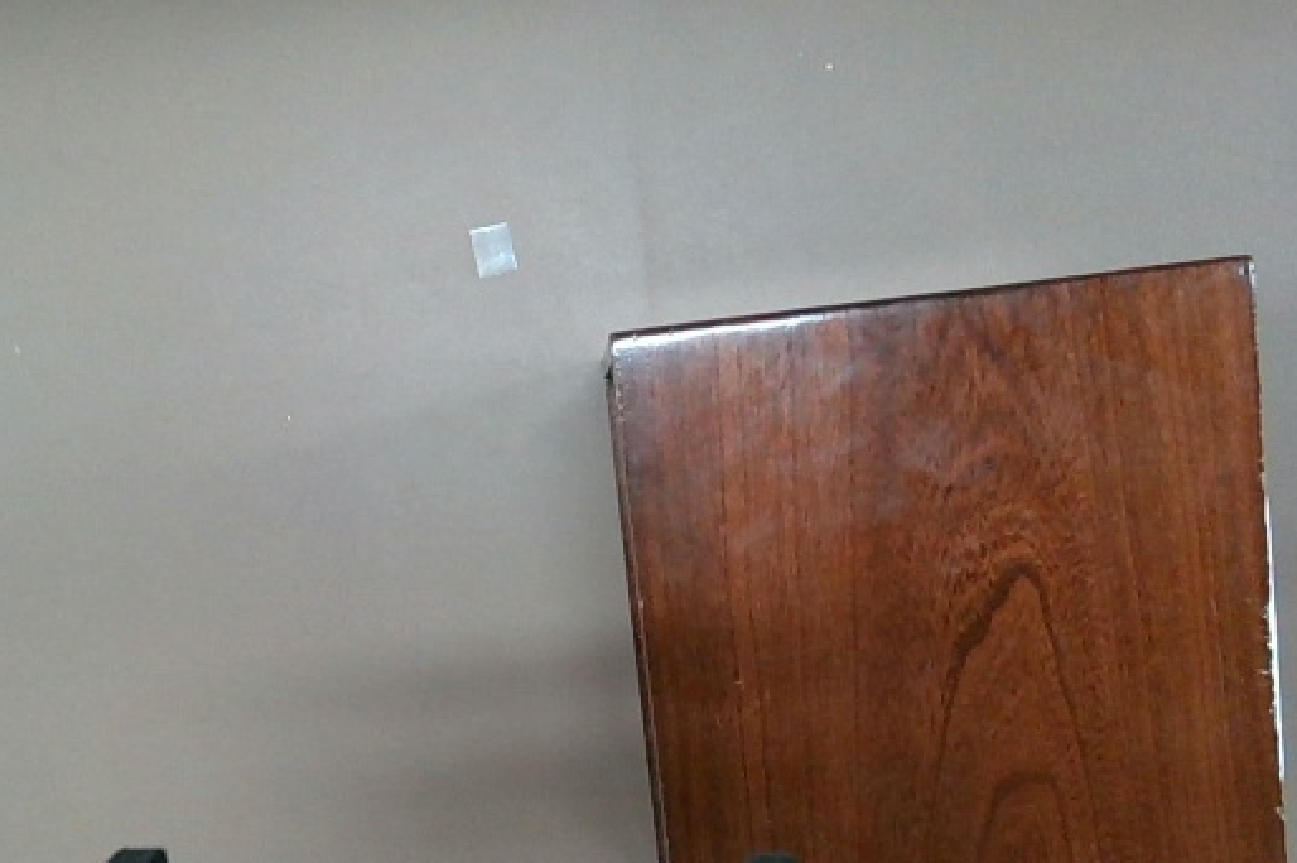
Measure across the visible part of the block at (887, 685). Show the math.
True span ≈ 25.7 cm
Edges: (644, 702), (1271, 660)
Span in pixels = √((1271 - 644)² + (702 - 660)²) = 628 px
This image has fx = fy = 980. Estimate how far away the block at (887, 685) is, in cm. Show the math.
Distance = focal length · true span / span in pixels = 980 · 25.7 / 628 = 40.1 cm
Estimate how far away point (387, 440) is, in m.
0.613
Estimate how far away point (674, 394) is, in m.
0.398
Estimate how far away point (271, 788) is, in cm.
63.7
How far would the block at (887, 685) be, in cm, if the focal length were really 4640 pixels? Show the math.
Distance = focal length · true span / span in pixels = 4640 · 25.7 / 628 = 189.9 cm
